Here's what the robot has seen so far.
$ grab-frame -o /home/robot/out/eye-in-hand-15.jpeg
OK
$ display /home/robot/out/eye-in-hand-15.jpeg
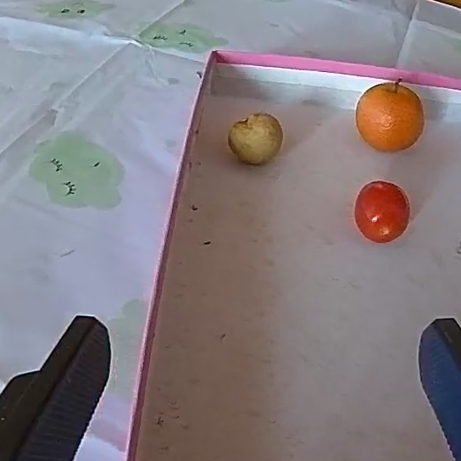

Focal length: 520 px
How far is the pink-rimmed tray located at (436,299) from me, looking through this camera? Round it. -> approximately 22 centimetres
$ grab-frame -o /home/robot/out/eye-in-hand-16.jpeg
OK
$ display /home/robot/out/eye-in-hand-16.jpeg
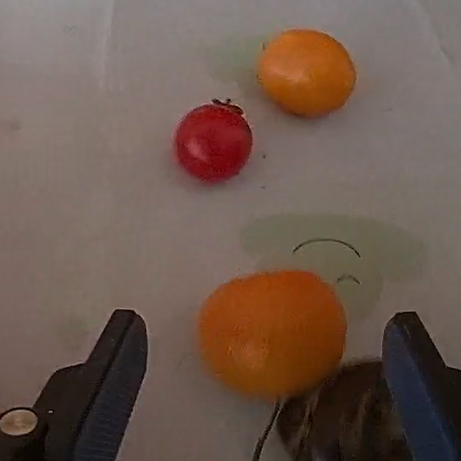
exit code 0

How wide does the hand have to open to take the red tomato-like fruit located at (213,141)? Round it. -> approximately 3 centimetres
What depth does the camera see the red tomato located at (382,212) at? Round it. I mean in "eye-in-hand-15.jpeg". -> approximately 23 centimetres
